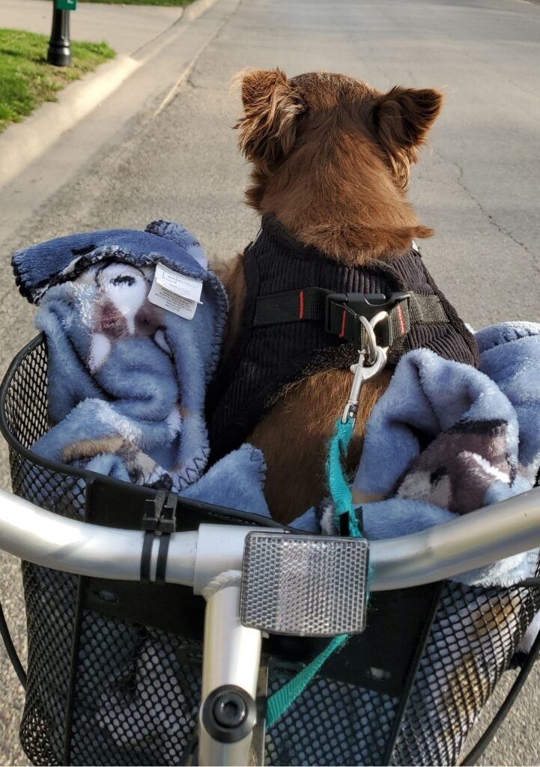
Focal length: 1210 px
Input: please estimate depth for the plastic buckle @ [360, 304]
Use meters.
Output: Approximately 0.737 m.
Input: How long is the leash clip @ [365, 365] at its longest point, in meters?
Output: Best guess, 0.066 m.
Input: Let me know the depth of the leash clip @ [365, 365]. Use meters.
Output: The leash clip @ [365, 365] sits about 0.706 m away.
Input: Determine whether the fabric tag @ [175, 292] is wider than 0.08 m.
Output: no
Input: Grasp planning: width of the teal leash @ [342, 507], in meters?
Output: Approximately 0.014 m.
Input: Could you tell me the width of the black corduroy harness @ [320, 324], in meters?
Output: My estimate is 0.170 m.
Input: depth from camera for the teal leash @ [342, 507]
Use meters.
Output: 0.624 m or so.
